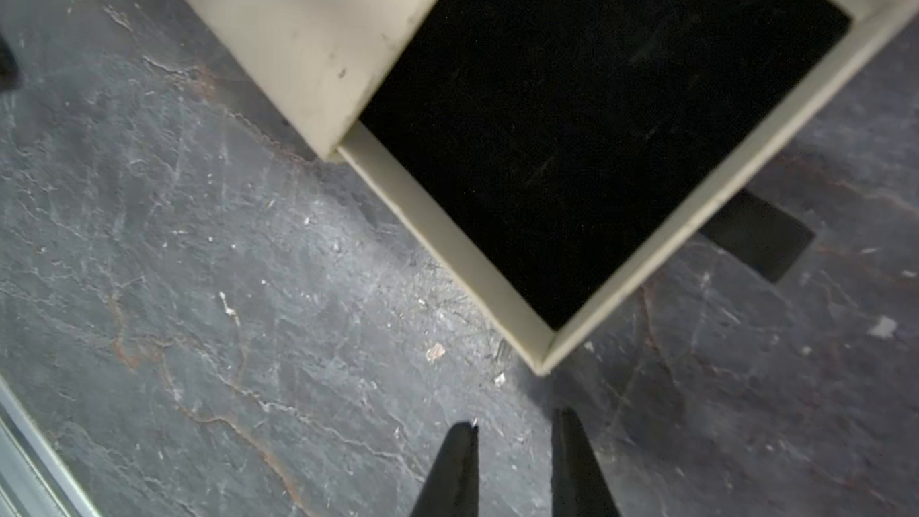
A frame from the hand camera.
1. Relative move from jaws to the beige drawer-style jewelry box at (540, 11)? Give it in millimetres. Reply in plain English.
That's 7mm to the right, 78mm up and 43mm forward.
